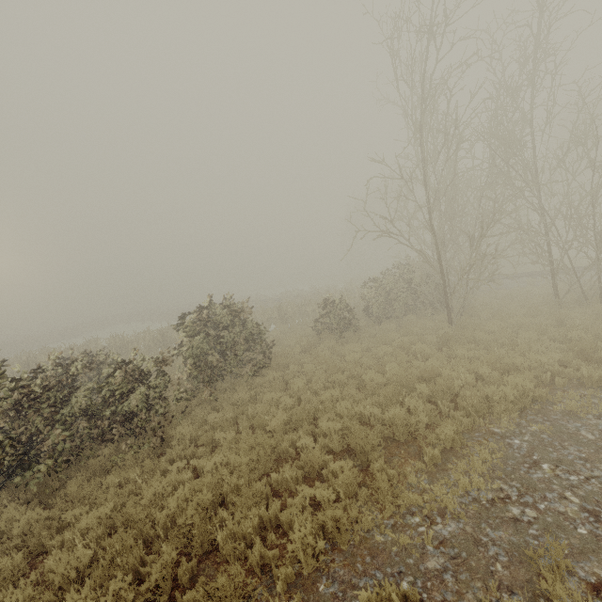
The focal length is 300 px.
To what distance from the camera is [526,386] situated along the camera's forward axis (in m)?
7.37

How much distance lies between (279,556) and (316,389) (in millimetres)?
5298

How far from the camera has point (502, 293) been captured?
1822 centimetres

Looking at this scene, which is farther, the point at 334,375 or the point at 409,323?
the point at 409,323

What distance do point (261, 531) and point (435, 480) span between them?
314cm

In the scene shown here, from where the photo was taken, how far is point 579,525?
4.14m

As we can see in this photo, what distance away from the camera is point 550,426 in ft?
20.1

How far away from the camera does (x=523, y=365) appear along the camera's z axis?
8.30m

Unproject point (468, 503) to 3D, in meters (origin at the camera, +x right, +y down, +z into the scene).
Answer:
(2.68, 3.23, 4.80)

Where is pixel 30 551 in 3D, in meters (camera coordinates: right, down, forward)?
(-4.93, 4.57, 5.49)

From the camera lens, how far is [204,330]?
427 inches

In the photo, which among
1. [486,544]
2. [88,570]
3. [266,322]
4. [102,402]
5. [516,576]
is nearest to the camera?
[516,576]

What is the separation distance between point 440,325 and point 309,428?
902 centimetres

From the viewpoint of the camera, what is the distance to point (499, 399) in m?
6.98

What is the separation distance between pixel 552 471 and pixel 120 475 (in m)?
8.30

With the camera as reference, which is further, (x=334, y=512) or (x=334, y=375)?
(x=334, y=375)

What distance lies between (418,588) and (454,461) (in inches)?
100

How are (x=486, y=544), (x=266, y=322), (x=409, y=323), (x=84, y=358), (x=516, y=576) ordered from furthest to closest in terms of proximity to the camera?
1. (x=266, y=322)
2. (x=409, y=323)
3. (x=84, y=358)
4. (x=486, y=544)
5. (x=516, y=576)

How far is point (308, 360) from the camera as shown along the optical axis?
12.5 m

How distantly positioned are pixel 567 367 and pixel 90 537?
11.6m

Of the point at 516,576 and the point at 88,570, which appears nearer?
the point at 516,576

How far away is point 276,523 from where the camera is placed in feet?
16.6

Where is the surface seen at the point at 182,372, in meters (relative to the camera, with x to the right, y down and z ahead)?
(-4.67, 2.84, 11.90)
